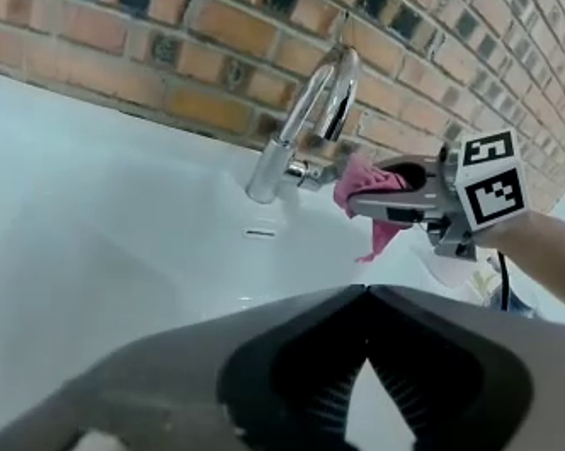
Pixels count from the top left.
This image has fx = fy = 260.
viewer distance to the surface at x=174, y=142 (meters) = 0.384
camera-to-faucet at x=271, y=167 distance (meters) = 0.368
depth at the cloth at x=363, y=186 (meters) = 0.282
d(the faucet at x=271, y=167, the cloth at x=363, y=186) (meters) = 0.144
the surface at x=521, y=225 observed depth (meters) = 0.206
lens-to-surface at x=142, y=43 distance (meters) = 0.287
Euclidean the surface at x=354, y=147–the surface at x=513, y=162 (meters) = 0.308
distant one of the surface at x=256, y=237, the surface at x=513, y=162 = surface at x=256, y=237
